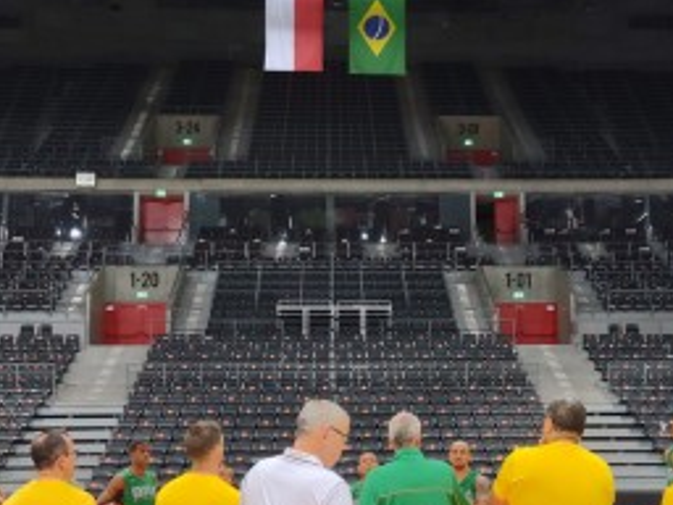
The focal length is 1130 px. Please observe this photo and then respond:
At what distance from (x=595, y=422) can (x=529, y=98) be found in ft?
64.2

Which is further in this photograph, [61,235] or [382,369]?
[61,235]

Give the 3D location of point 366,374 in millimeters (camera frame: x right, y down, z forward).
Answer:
(603, 2421, 22235)

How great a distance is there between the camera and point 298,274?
2994 centimetres

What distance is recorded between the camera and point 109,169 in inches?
1294

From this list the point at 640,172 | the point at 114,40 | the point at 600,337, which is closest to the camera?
the point at 600,337

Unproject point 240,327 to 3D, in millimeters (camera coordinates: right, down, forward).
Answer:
(-2313, 1825, 27385)

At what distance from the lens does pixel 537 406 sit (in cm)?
2115

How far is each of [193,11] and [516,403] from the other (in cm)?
2466

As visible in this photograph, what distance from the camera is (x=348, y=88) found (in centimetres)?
3941

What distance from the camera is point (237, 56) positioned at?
41.4 meters

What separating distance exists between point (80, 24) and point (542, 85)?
54.4 ft

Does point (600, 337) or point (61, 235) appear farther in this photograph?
point (61, 235)

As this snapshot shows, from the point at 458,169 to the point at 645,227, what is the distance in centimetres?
585

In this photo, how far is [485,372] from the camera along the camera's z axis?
22.4 metres

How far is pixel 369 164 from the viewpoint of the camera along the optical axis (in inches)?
1321

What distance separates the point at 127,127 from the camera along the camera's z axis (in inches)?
1444

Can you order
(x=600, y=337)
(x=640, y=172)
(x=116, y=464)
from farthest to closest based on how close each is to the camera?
(x=640, y=172), (x=600, y=337), (x=116, y=464)

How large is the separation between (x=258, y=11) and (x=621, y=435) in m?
24.9

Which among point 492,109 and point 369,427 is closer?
point 369,427

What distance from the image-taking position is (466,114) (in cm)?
3787

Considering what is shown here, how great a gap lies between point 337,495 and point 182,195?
29.5 metres

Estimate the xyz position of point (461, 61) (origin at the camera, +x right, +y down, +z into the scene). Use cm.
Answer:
(453, -686, 4122)
